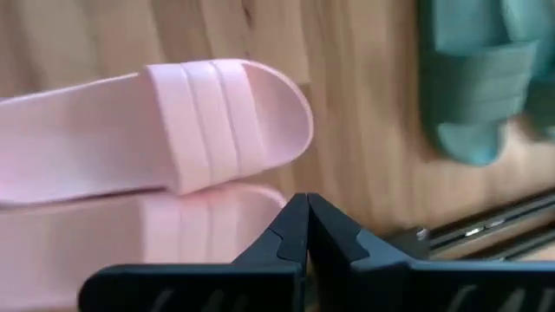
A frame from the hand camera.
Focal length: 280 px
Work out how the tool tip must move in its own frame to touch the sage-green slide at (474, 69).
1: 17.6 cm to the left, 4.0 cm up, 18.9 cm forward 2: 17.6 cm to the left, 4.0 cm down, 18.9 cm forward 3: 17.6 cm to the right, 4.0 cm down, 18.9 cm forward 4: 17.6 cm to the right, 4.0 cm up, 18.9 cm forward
4
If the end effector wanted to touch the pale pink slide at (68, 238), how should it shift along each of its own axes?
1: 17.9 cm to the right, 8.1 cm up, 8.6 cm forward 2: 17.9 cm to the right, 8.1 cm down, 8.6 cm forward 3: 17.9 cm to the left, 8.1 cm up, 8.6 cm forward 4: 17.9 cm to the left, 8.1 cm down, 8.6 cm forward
4
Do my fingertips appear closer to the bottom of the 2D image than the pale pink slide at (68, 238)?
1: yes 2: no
2
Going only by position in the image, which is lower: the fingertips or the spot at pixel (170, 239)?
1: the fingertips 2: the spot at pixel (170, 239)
2
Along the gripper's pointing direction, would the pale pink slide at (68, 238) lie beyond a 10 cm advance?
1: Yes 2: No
2
